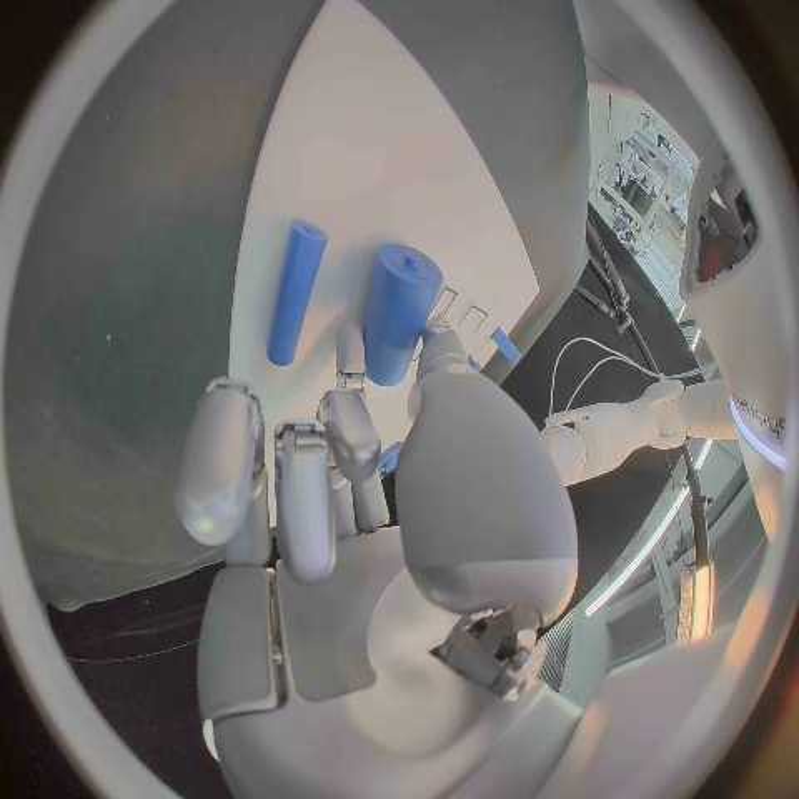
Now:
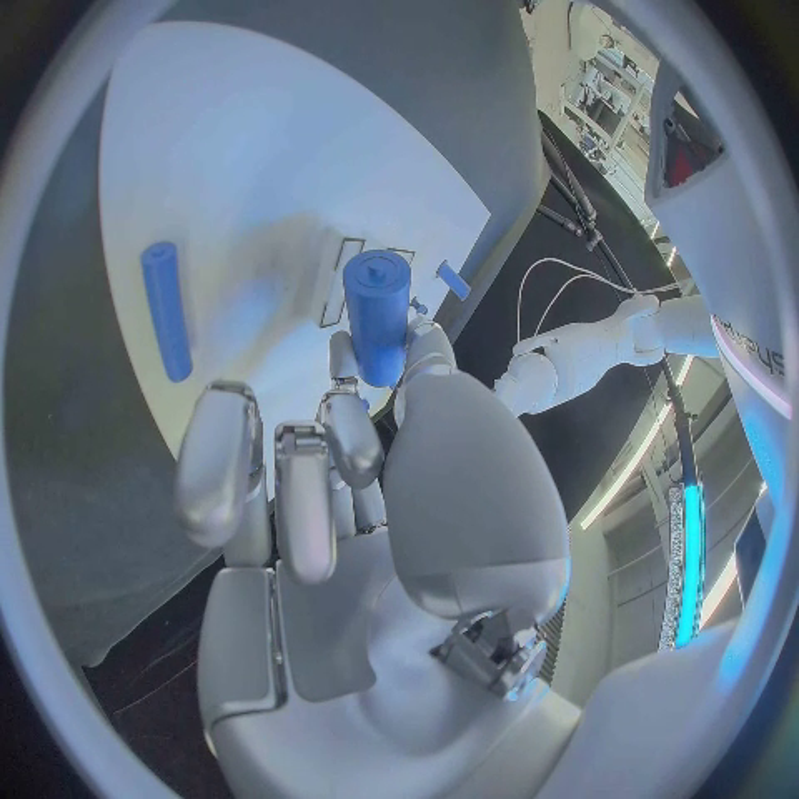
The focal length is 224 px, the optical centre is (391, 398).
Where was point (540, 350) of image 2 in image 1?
[570, 425]
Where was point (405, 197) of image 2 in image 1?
[488, 261]
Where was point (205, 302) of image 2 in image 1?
[322, 293]
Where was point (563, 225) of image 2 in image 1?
[597, 307]
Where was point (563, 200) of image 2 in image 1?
[599, 283]
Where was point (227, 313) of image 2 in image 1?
[335, 313]
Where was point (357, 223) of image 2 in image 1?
[452, 273]
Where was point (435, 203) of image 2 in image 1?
[506, 272]
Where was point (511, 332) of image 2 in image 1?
[545, 405]
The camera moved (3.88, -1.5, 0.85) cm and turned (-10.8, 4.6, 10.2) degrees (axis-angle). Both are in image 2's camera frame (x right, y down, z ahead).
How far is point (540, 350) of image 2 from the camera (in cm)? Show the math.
Same point in image 1: (570, 425)
Lens distortion: too large to triangulate
Depth ~ 36.6 cm
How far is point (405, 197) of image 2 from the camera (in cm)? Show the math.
Same point in image 1: (488, 261)
Lens distortion: too large to triangulate
Depth ~ 14.1 cm
